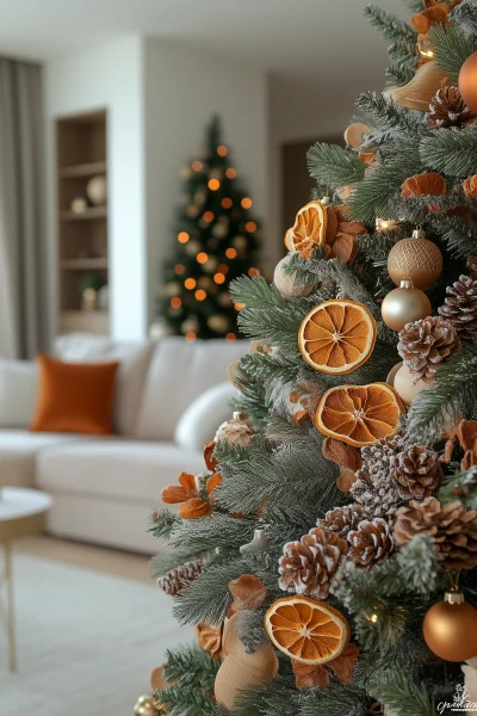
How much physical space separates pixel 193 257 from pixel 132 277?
0.48m

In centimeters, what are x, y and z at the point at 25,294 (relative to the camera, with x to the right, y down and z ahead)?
(-172, -51, 686)

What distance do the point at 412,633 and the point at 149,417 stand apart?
3.32 metres

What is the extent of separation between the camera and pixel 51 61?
6820 millimetres

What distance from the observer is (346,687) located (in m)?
1.02

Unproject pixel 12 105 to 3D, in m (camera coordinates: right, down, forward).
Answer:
(-1.80, -2.01, 6.76)

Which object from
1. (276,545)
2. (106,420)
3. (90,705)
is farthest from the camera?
(106,420)

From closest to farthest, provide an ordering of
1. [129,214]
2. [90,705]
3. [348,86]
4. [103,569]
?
1. [90,705]
2. [103,569]
3. [129,214]
4. [348,86]

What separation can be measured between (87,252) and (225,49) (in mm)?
2039

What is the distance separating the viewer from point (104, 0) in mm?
5309

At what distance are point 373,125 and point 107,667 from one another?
5.87ft

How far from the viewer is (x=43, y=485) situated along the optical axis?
155 inches

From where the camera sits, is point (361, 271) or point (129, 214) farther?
point (129, 214)

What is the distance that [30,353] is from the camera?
271 inches

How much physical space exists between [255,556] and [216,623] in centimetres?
12

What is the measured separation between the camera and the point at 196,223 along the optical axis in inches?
249

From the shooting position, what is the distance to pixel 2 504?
8.95 feet

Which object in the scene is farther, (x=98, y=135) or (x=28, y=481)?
(x=98, y=135)

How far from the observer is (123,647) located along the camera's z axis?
102 inches

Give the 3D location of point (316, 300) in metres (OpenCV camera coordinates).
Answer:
(0.10, -0.08, 1.13)

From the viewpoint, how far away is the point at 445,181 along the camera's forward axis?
1035 mm

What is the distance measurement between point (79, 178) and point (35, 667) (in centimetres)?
537
